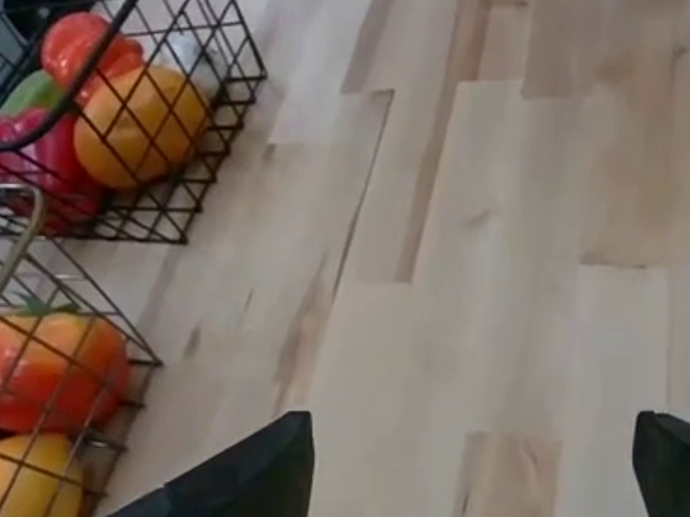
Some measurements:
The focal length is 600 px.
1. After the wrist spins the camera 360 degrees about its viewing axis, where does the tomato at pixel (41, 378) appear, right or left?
left
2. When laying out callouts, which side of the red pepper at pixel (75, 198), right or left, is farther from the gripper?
left
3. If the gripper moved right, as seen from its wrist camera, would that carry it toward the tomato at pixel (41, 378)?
no
